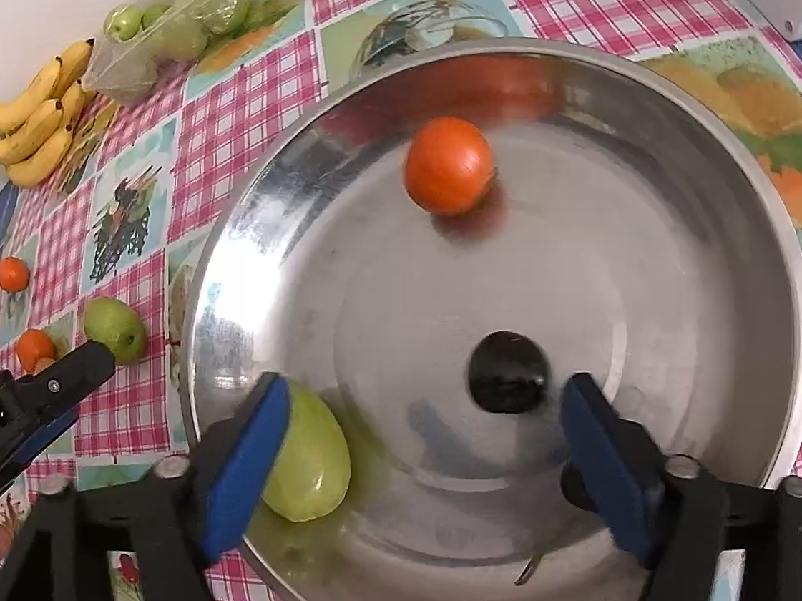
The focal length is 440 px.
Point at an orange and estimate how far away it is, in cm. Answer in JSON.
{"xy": [448, 164], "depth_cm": 15.4}
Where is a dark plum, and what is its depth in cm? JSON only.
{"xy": [509, 370], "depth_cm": 13.1}
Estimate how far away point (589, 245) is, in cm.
15.8
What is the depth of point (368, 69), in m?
0.231
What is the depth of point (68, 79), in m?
0.365
